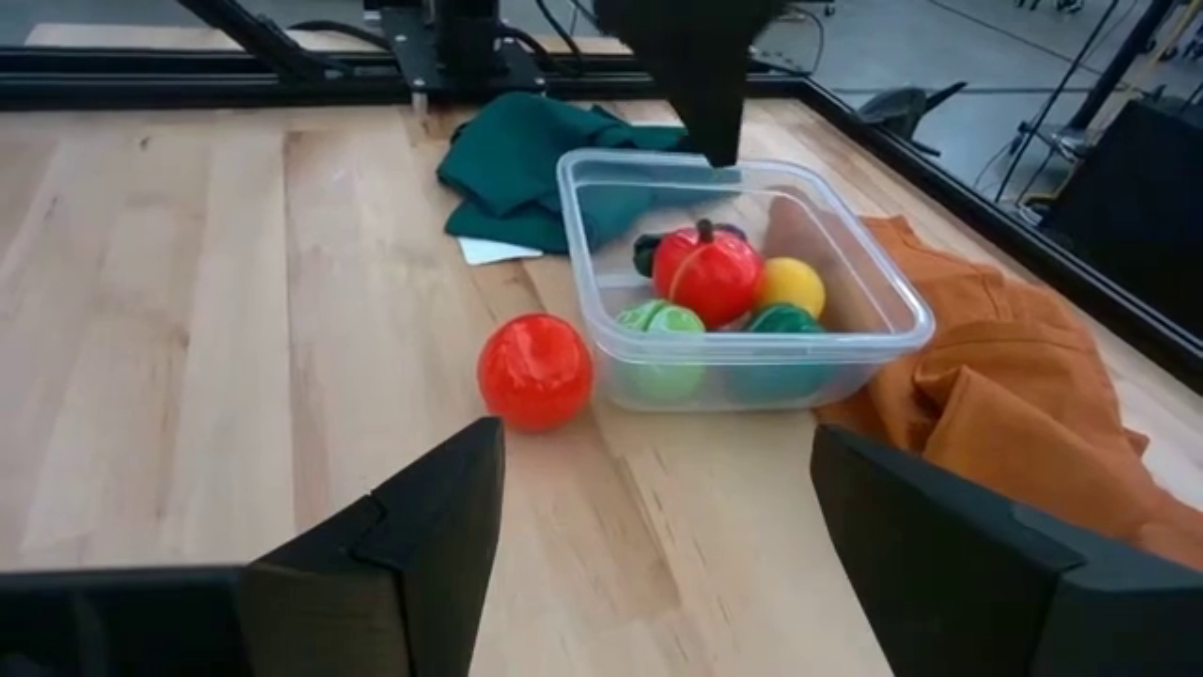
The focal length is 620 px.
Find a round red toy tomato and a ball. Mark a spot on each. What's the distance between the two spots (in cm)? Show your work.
Round red toy tomato: at (536, 365), depth: about 27.4 cm
Ball: at (792, 284), depth: about 34.4 cm
Difference across the image: about 14.3 cm
Depth difference = 34.4 - 27.4 = 7.0 cm
Straight-line distance = sqrt(difference across the image^2 + depth difference^2) = sqrt(14.3^2 + 7.0^2) = 15.9 cm
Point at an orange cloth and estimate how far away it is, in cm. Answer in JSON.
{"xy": [997, 403], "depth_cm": 26.0}
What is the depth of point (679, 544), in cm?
26.3
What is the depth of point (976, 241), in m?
0.50
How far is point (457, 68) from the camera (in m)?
0.54
